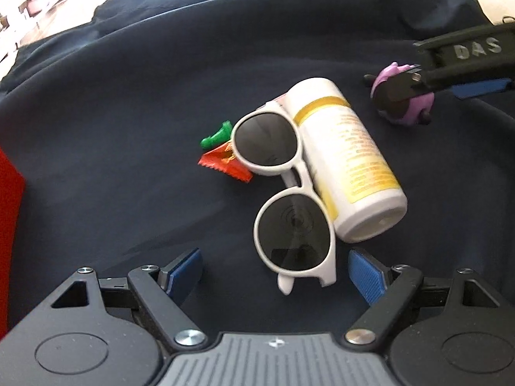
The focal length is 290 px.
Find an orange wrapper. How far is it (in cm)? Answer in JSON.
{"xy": [222, 164], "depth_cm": 17.5}
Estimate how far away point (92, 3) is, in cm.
237.8
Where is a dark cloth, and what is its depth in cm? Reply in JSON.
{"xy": [131, 110], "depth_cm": 22.6}
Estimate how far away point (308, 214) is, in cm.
15.7
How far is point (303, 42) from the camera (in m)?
0.273
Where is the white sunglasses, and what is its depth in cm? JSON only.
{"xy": [293, 230], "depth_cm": 15.4}
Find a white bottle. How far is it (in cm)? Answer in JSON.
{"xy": [351, 160], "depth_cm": 15.3}
